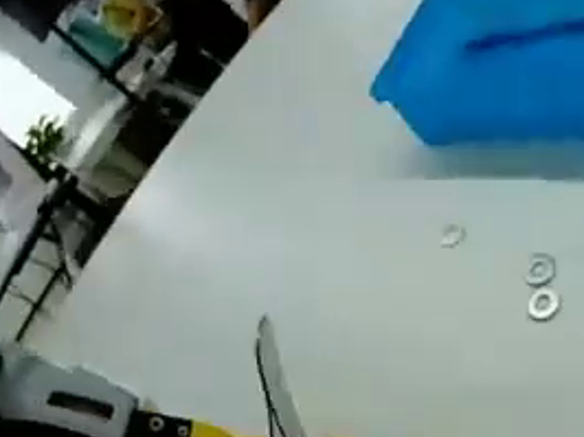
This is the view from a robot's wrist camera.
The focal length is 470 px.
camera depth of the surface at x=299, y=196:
37.2 cm
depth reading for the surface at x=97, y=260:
68.8 cm
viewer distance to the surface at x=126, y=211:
72.9 cm
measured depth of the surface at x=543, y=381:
15.6 cm
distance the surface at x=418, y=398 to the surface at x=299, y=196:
21.1 cm
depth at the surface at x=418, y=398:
19.2 cm
